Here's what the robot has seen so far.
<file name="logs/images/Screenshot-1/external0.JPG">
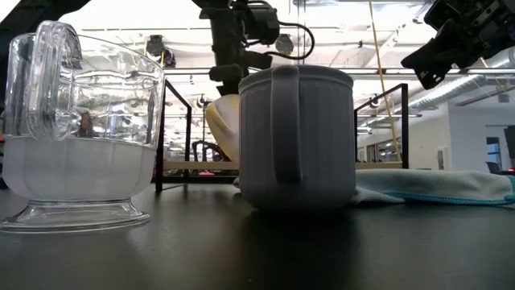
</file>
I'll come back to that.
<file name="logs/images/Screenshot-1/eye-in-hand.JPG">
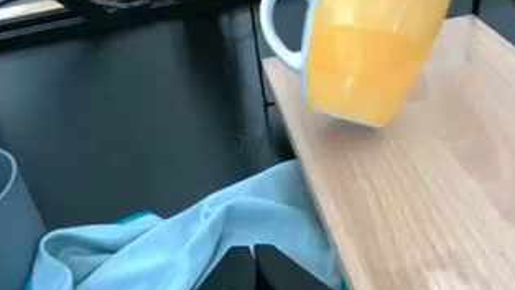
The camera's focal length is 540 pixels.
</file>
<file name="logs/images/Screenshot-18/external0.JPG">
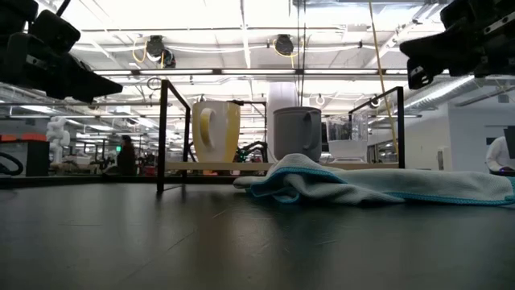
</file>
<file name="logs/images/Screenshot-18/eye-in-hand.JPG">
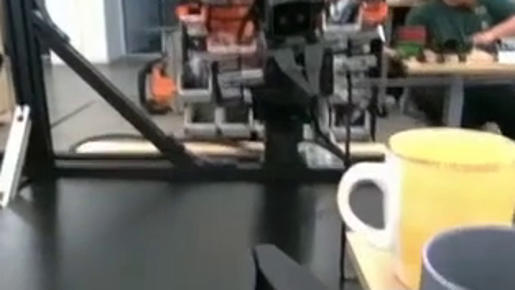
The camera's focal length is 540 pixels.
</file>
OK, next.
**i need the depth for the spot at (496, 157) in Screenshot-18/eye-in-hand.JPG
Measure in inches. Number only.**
14.2

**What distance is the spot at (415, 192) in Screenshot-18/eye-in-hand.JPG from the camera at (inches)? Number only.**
14.1

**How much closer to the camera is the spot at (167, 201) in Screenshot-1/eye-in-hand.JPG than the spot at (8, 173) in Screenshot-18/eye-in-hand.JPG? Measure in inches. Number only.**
10.2

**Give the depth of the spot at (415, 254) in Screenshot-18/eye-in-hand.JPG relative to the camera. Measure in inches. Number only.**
14.7

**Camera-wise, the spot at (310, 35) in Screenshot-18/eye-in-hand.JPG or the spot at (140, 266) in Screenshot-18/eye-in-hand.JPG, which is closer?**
spot at (140, 266) in Screenshot-18/eye-in-hand.JPG

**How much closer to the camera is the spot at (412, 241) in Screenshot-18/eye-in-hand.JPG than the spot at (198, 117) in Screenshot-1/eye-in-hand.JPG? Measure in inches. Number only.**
5.2

